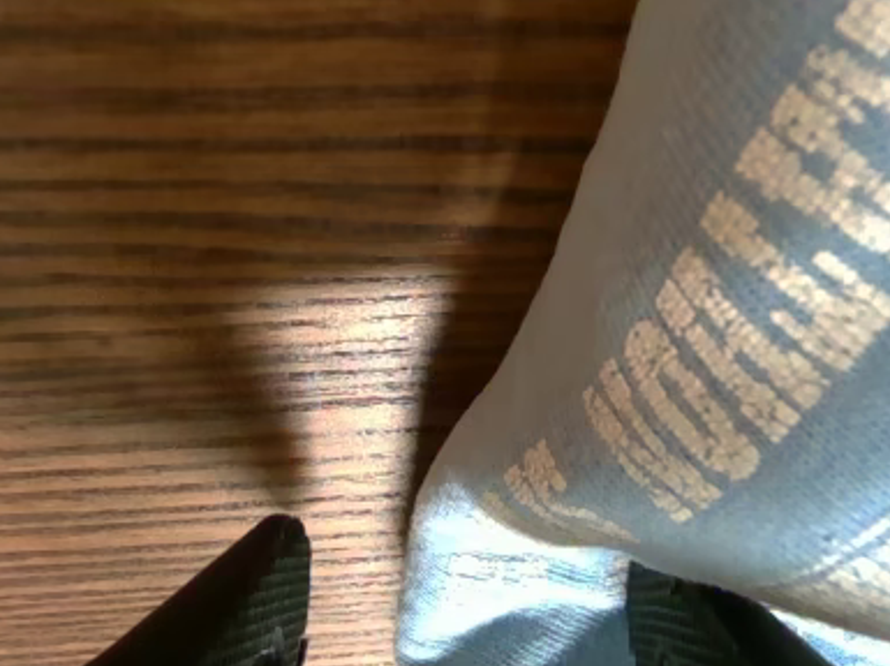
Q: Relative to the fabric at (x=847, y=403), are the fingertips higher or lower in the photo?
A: lower
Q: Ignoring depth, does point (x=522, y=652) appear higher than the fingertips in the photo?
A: no
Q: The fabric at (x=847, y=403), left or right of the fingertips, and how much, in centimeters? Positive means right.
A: 3.9
